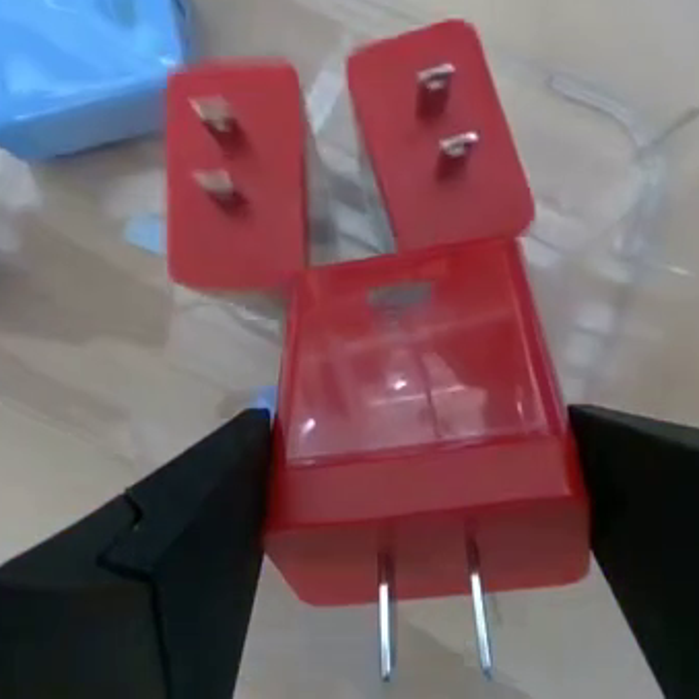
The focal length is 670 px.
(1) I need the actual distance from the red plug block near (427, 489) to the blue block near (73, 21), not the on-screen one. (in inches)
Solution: 5.8 inches
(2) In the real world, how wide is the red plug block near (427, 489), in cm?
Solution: 4.2 centimeters
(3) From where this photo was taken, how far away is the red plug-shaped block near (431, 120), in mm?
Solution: 133 millimeters
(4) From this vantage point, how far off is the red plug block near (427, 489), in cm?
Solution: 9.1 centimeters
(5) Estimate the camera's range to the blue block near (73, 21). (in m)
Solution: 0.167 meters
